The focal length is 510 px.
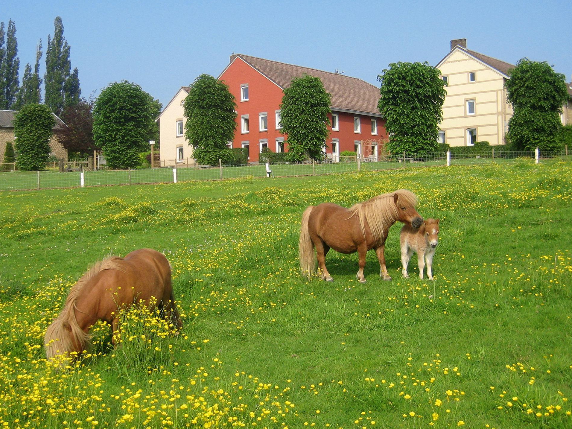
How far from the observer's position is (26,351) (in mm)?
7280

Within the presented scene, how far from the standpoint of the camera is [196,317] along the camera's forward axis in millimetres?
8715

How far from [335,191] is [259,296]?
1226cm

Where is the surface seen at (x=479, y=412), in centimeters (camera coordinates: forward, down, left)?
(485, 189, -185)

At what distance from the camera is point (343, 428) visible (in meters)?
4.81

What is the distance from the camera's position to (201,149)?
45.3m

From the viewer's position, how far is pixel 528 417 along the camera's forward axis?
4617 mm

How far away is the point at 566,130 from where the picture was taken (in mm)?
47664

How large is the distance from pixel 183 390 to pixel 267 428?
1.42 m

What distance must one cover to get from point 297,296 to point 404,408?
4430 mm

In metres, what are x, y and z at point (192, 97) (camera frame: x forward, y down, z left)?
(45.45, -10.54, 8.40)

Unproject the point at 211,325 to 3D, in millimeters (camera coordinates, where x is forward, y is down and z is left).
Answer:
(8310, 1813, 1220)

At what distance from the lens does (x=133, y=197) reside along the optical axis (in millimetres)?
24936

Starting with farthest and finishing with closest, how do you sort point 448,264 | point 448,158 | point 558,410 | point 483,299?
point 448,158 → point 448,264 → point 483,299 → point 558,410

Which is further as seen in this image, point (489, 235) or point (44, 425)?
point (489, 235)

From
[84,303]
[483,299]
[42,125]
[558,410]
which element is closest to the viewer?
[558,410]

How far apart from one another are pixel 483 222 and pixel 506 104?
4709 centimetres

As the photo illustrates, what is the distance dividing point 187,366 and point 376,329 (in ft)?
9.10

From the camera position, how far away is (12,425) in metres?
4.67

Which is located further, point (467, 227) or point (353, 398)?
point (467, 227)

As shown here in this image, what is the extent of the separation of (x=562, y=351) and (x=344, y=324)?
9.76 feet

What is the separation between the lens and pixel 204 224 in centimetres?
1736

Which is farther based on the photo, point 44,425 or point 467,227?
point 467,227
